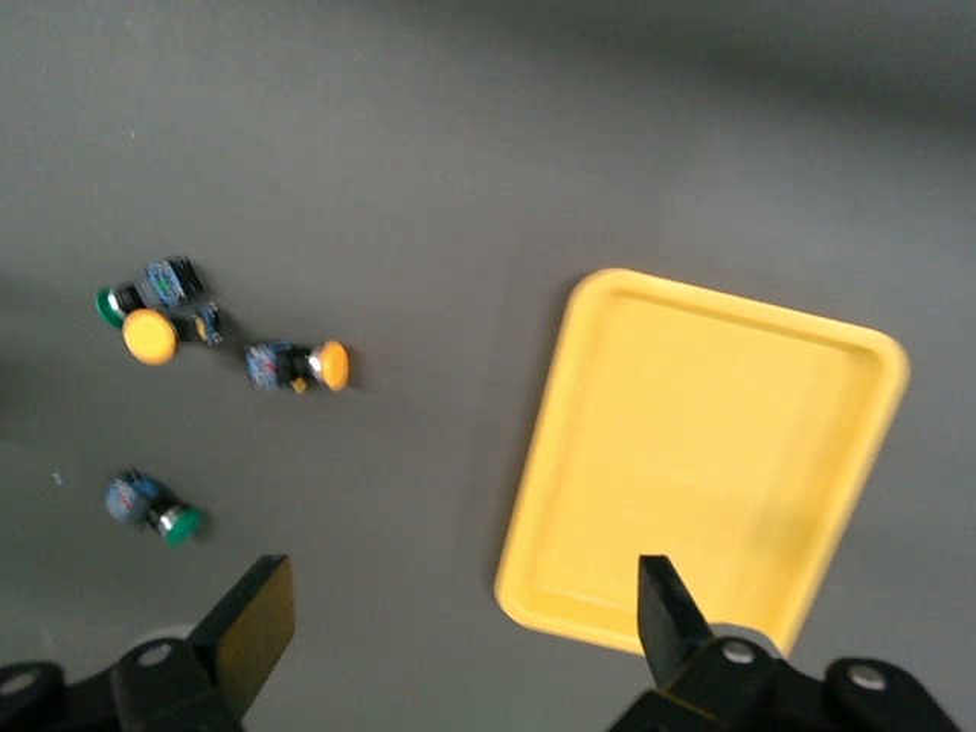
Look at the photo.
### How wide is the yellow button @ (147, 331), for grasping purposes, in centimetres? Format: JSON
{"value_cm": 4.3}

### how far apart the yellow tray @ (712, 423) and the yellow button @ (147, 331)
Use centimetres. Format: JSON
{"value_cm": 46.4}

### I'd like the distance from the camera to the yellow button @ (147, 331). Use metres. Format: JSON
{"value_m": 0.450}

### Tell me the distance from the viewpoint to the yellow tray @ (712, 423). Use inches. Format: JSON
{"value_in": 19.9}

